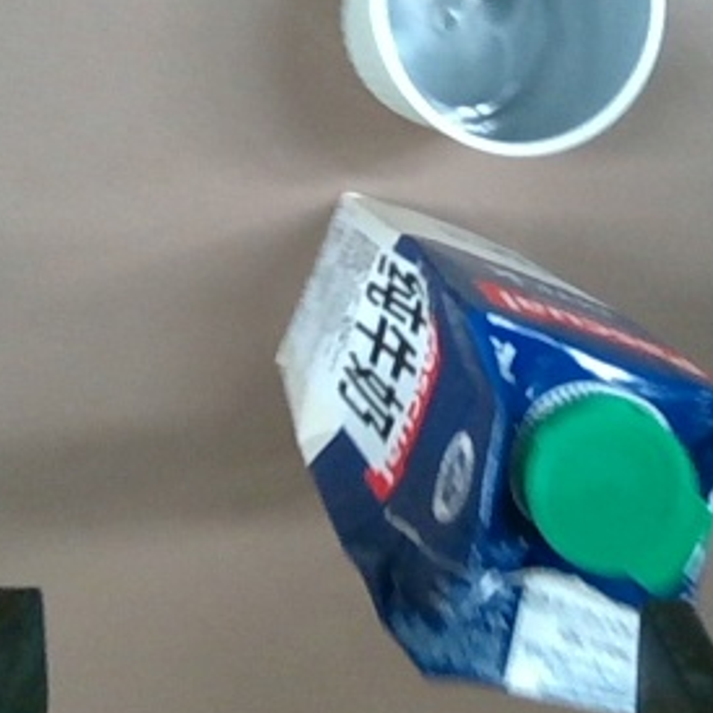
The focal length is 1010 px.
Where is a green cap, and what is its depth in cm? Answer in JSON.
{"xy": [612, 498], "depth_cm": 19.0}
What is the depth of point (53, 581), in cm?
37.8
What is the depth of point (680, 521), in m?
0.192
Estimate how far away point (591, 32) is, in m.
0.316
